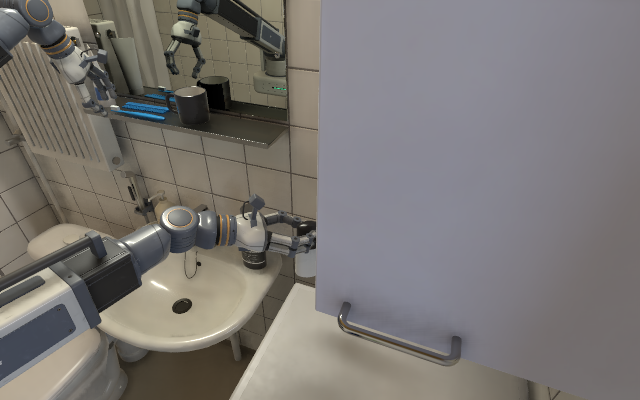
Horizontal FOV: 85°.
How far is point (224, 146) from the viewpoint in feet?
3.465

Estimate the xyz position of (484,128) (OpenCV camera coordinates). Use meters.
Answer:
(0.115, -0.050, 0.243)

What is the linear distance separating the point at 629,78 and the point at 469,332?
25.7 centimetres

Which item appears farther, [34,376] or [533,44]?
[34,376]

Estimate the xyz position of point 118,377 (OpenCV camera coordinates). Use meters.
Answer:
(-0.867, 0.763, 1.499)

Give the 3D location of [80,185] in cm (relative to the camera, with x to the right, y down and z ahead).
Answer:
(-99.7, -6.0, 145.1)

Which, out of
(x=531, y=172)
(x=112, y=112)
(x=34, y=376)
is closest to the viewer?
(x=531, y=172)

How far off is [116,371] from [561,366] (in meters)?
1.682

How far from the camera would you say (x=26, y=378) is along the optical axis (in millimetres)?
1143

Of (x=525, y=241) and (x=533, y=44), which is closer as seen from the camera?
(x=533, y=44)

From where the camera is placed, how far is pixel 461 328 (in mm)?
355

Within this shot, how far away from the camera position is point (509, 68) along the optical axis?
218 mm

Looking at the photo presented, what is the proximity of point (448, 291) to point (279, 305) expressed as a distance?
1162mm

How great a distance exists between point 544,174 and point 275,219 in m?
0.537

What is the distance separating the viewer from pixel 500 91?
0.744 ft

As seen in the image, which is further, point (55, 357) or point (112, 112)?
point (55, 357)

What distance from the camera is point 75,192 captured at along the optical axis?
149.4 cm

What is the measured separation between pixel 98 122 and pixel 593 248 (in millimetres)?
1243

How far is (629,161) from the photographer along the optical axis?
0.222 metres

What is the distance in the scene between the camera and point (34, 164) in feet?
4.651

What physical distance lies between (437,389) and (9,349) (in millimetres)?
736

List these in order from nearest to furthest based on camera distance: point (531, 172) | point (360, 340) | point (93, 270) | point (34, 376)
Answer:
point (531, 172) → point (93, 270) → point (360, 340) → point (34, 376)

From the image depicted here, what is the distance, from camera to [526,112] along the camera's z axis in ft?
0.748
